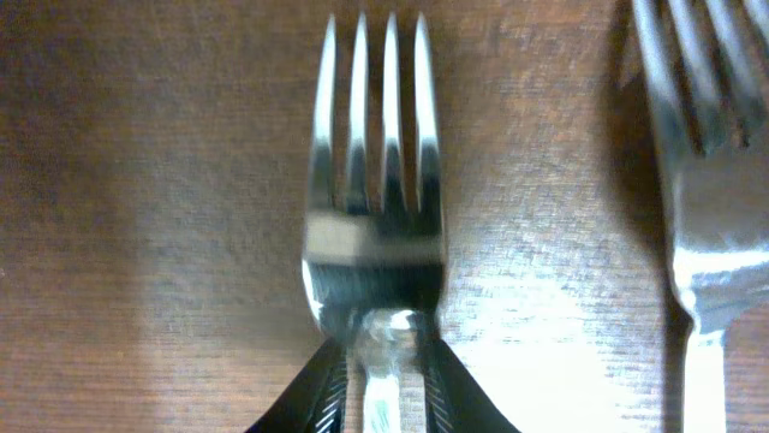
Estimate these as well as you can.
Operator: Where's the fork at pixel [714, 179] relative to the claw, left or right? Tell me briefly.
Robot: To bring the tool in line with the fork at pixel [714, 179], nudge it right.
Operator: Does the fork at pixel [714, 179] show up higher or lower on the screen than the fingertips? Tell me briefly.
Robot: The fork at pixel [714, 179] is higher in the photo.
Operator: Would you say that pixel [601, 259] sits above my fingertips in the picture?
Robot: Yes.
